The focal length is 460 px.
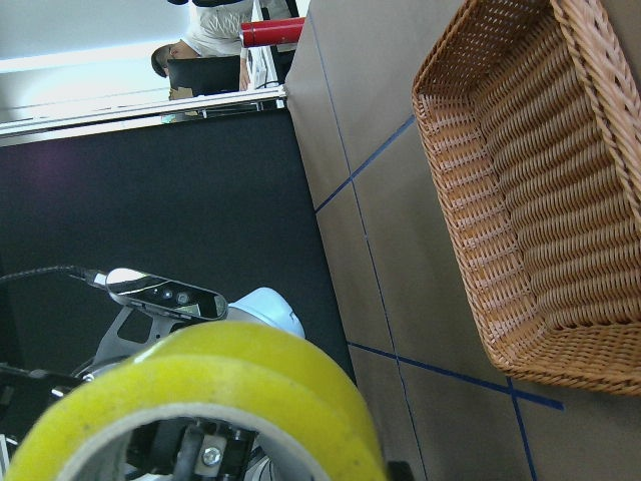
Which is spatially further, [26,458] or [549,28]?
[549,28]

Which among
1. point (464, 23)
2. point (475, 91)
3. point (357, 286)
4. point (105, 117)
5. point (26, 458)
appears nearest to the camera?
point (26, 458)

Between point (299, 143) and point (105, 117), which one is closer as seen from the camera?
point (105, 117)

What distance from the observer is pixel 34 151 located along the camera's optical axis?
4.207 ft

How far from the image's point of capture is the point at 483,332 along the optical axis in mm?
504

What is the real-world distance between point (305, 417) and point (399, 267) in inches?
30.64

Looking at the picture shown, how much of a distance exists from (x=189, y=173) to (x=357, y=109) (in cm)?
64.8

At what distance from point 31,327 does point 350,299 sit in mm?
843

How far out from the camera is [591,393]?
458 millimetres

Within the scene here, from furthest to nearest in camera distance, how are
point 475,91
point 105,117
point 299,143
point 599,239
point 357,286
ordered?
point 299,143 > point 105,117 > point 357,286 > point 475,91 > point 599,239

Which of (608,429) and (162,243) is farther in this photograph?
(162,243)

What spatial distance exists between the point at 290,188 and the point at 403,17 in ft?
2.639

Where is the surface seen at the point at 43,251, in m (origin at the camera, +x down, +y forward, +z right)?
(0.033, 1.263, -0.760)

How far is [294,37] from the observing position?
1.303m

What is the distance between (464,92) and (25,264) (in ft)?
4.029

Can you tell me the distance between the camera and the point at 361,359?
4.159 feet

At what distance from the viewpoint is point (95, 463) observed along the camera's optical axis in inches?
4.37

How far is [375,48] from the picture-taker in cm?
76.8

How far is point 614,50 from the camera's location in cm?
34.3

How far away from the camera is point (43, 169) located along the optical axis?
1284 millimetres

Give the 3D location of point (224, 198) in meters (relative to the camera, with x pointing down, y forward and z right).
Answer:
(-0.119, 1.374, -0.288)

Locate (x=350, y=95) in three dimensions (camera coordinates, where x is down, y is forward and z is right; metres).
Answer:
(-0.287, 0.926, 0.057)

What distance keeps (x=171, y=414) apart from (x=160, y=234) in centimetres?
129.8
